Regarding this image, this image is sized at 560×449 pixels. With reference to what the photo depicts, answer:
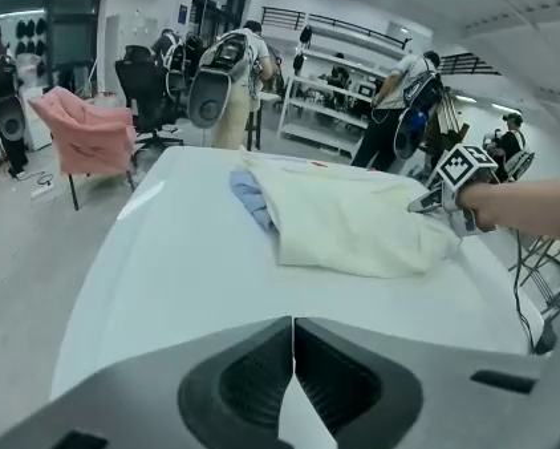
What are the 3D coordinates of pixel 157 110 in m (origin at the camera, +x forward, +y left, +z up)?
(1.582, 1.174, 1.069)

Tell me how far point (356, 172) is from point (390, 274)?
33.3 centimetres

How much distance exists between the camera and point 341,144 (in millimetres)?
3090

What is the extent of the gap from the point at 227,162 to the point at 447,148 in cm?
402.3

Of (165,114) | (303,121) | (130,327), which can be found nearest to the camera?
(130,327)

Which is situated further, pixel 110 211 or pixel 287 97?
pixel 287 97

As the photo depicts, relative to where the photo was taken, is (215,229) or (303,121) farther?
(303,121)

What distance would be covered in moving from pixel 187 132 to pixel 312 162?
2754mm

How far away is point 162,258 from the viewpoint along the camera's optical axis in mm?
210

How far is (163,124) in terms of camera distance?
68.40 inches

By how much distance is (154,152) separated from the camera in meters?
1.957

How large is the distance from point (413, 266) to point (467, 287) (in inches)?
5.19

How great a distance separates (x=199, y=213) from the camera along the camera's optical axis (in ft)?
0.914

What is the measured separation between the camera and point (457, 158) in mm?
276

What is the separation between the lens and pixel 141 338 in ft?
0.471

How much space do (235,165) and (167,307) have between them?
0.318 m

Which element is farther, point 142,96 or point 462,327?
point 142,96

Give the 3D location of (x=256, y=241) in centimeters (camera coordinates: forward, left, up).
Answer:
(25.9, 3.0, -2.2)

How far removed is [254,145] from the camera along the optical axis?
2.431 meters

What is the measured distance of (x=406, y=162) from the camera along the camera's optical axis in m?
1.886

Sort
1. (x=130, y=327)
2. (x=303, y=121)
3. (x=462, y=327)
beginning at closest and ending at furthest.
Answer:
(x=130, y=327) < (x=462, y=327) < (x=303, y=121)

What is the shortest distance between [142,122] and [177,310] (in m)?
2.144

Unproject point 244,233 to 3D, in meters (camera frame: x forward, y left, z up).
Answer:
(0.266, 0.047, -0.012)
